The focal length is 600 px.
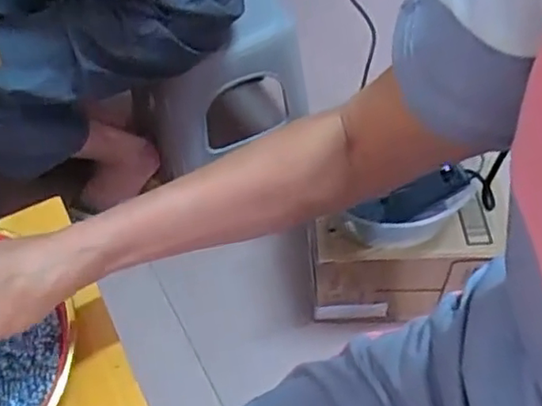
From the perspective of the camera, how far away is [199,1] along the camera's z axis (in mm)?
816

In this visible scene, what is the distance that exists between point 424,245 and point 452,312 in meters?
0.35

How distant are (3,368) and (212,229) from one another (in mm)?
167

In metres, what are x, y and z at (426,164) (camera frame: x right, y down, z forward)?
(0.098, -0.024, 0.397)

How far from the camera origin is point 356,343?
561 mm

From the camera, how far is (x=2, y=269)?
1.037ft

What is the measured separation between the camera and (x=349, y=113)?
1.288 ft

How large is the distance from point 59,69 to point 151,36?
0.437 ft

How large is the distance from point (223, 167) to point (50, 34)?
1.661ft

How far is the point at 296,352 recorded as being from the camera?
976 mm

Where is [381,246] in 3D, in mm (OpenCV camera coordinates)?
(150, 61, 848)

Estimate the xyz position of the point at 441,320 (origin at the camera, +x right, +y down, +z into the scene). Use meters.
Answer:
(0.138, 0.097, 0.503)

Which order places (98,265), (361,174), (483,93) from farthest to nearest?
(361,174), (98,265), (483,93)

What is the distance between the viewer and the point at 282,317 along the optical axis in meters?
0.97

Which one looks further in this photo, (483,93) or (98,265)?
(98,265)

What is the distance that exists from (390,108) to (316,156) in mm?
53

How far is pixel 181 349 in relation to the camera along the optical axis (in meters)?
0.94

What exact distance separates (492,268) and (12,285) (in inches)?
14.74

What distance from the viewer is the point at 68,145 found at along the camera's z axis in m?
0.90

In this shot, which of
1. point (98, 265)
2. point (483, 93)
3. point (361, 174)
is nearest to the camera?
point (483, 93)

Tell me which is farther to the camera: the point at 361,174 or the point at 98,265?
the point at 361,174

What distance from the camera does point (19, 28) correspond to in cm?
76.4
